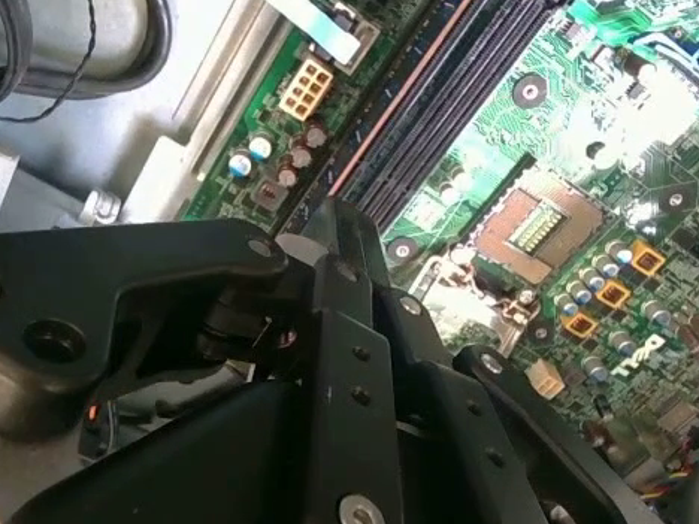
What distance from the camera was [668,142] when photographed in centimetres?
21.9

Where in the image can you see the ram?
[418,72]

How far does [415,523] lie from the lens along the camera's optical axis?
75mm

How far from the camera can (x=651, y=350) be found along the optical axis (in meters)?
0.268

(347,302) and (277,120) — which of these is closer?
(347,302)

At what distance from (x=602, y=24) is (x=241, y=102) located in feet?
0.414

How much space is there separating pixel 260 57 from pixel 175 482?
0.563ft

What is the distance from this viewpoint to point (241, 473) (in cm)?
7.0

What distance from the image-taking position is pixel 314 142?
199 millimetres

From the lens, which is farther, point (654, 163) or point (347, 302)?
point (654, 163)

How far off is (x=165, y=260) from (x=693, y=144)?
206 millimetres

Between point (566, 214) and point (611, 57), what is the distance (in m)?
0.058

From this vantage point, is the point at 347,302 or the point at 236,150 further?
the point at 236,150

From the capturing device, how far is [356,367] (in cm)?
8.8

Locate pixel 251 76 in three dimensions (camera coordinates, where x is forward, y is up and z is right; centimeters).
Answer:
(20.9, 6.6, -3.5)

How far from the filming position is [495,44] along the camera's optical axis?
0.635ft

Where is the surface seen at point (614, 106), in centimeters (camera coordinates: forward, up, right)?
(21.1, 5.5, 9.4)

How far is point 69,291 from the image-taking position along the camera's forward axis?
0.075 m
